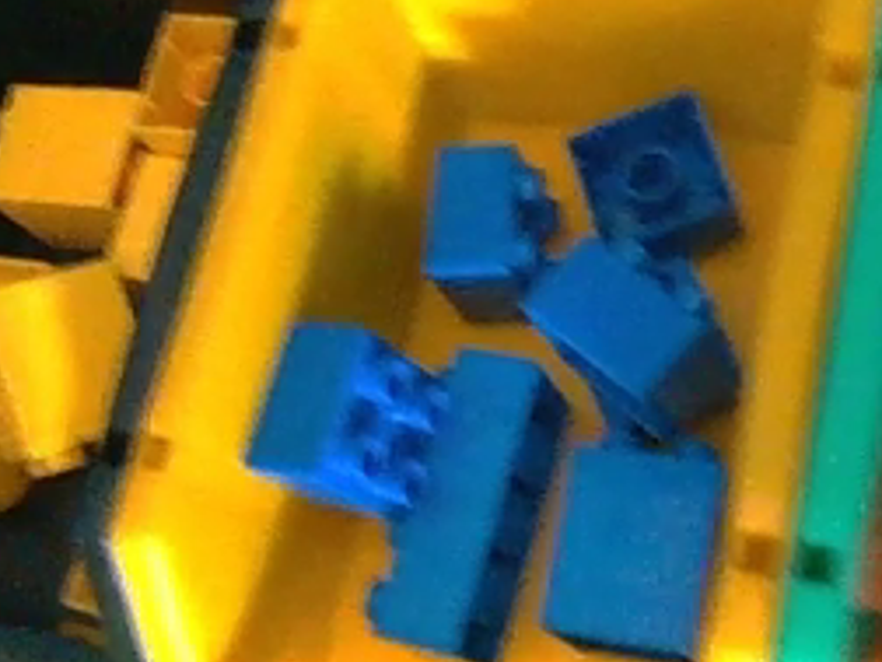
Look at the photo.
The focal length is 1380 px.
In a largest-first ranking, would it be wrong to place the blue lego at (x=442, y=600) behind the yellow container at (x=435, y=22)?
(A) yes
(B) no
(B) no
Which one would leave less free room on a small plate if set down on it, the blue lego at (x=442, y=600) or the yellow container at (x=435, y=22)?
(A) the blue lego
(B) the yellow container
(B) the yellow container
